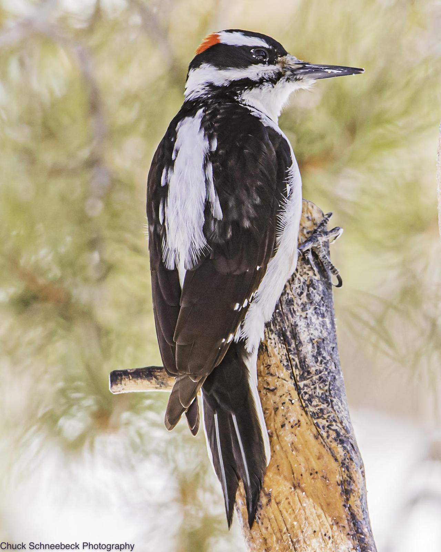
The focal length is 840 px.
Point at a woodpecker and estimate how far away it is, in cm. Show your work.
Location: (227, 242)
Opposite edges: (227, 520), (235, 29)
Size in the image = sqrt((235 - 227)^2 + (520 - 29)^2) = 491 px
Physical size: about 21.2 cm
Distance from the camera = focal length * physical size / size in the image = 840 * 21.2 / 491 = 36.3 cm
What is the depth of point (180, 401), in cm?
33.4
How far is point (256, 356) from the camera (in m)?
0.355
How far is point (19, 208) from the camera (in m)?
0.439
